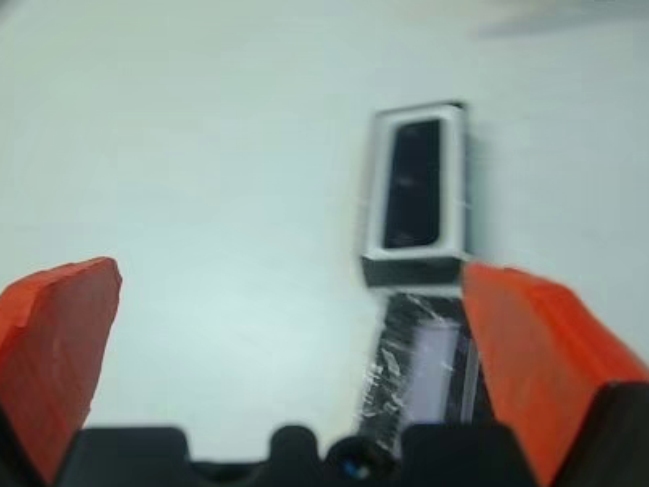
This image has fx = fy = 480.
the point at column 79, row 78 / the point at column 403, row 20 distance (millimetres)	295
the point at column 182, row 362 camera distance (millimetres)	237
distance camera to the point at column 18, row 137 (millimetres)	425
